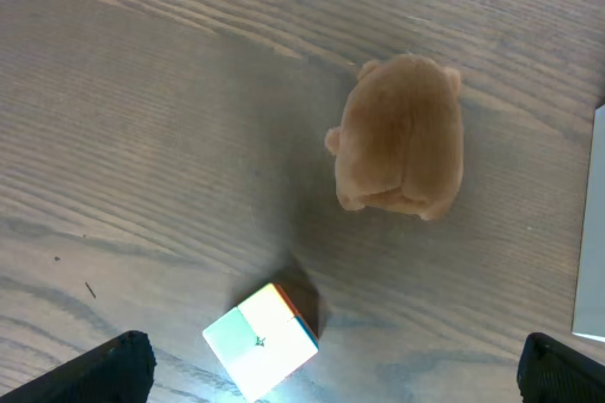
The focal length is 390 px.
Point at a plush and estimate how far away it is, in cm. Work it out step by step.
Position in the image: (395, 144)
Opposite edges: (392, 211), (396, 57)
Apparent span = sqrt((396 - 392)^2 + (211 - 57)^2) = 154 px
Real span: about 9.8 cm
Distance from the camera = focal length * real span / apparent span = 390 * 9.8 / 154 = 24.8 cm
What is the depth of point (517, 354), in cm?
27.8
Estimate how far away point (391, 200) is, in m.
0.246
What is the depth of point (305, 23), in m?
0.328
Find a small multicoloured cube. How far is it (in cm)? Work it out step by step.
Position in the image: (262, 341)
Opposite edges: (225, 367), (299, 316)
Apparent span = sqrt((299 - 225)^2 + (367 - 316)^2) = 90 px
Real span: about 5.1 cm
Distance from the camera = focal length * real span / apparent span = 390 * 5.1 / 90 = 22.1 cm
